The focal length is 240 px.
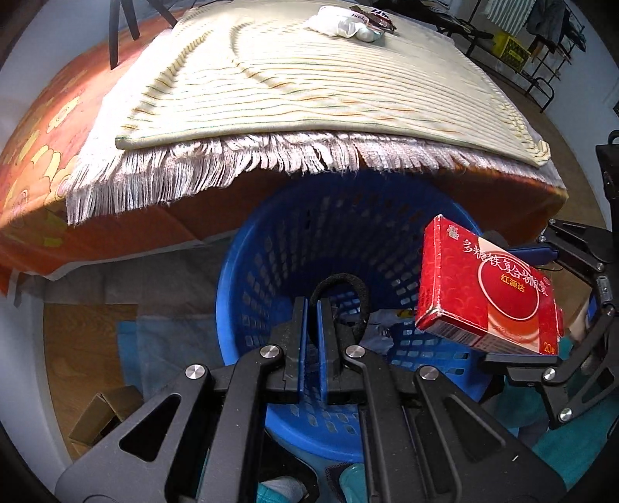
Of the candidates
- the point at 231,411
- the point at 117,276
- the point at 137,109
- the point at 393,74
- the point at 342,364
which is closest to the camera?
the point at 231,411

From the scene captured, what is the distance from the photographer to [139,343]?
0.334 metres

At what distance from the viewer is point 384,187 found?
0.213 m

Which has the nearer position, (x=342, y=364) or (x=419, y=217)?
(x=342, y=364)

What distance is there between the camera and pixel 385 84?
0.173 meters

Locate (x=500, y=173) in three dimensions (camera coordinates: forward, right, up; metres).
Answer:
(0.167, 0.182, 0.068)

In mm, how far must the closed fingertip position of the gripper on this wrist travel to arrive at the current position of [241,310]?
62

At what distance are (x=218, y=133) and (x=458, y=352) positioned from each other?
0.938ft

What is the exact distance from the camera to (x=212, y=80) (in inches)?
5.78

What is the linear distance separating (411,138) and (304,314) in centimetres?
14.1

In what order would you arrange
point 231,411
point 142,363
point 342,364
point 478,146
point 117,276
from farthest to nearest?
point 117,276 → point 142,363 → point 478,146 → point 342,364 → point 231,411

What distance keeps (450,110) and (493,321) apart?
0.196 m

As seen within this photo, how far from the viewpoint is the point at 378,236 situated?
0.299 meters

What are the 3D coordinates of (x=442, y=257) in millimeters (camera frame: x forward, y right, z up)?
(118, 73, -7)

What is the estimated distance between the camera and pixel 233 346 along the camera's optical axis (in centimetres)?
13.6

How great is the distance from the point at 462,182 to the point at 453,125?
5.5 centimetres

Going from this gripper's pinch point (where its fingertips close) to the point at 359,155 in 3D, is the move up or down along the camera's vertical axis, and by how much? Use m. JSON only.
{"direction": "up", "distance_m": 0.089}

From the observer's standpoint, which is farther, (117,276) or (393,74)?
(117,276)

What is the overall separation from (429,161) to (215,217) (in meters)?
0.187

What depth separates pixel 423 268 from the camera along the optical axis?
0.125m

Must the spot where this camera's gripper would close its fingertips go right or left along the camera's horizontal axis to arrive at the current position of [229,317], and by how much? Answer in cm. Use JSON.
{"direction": "left", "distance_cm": 5.2}

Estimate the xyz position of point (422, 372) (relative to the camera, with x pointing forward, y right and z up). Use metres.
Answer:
(0.063, 0.036, -0.041)

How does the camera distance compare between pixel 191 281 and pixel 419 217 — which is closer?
pixel 419 217

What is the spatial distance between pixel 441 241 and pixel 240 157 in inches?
4.97

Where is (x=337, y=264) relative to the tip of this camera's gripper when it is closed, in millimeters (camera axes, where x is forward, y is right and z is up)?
(247, 43, 3)

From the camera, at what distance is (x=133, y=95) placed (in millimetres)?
124

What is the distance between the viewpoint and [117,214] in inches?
4.62
